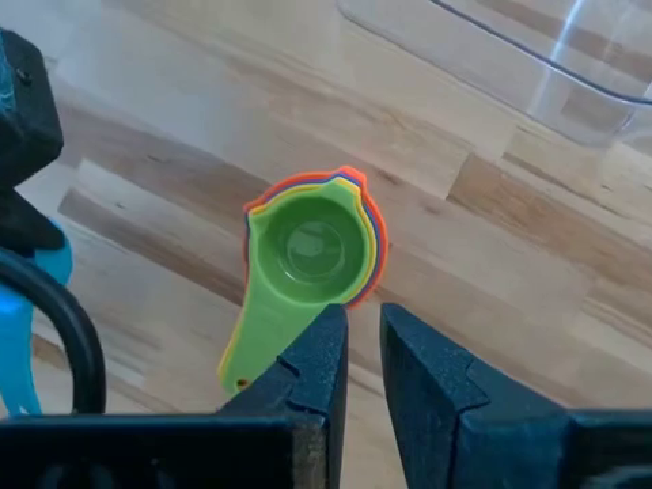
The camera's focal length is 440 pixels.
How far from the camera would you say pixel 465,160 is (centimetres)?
30.9

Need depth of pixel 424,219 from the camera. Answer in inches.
12.2

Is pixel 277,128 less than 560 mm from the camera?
yes

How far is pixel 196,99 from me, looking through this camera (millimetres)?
317

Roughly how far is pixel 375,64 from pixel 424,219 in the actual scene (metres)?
0.115

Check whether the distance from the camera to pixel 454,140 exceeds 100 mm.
yes

